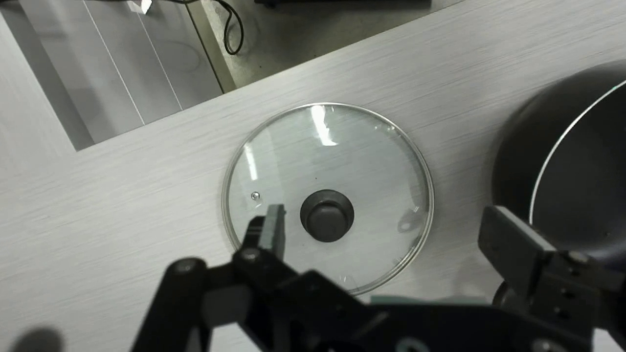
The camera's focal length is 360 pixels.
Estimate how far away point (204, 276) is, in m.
0.104
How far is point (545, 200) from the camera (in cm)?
40.2
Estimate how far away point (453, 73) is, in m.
0.391
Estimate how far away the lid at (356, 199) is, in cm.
43.6
